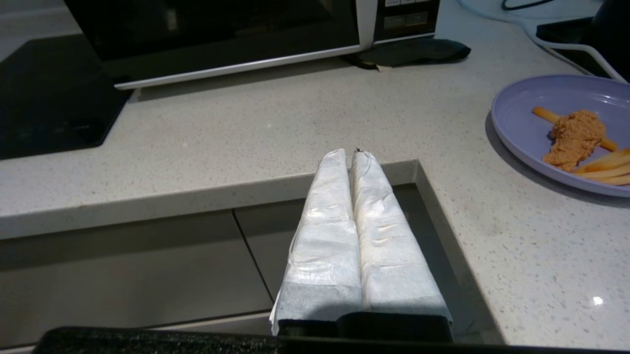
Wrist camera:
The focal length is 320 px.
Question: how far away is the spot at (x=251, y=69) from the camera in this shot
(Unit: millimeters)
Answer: 459 millimeters

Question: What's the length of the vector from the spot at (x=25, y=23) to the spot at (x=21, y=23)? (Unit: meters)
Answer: 0.007 meters

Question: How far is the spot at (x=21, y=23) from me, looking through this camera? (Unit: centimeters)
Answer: 69.1 centimeters

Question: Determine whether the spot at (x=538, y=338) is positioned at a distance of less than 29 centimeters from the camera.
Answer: yes

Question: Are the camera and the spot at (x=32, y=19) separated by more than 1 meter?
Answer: no

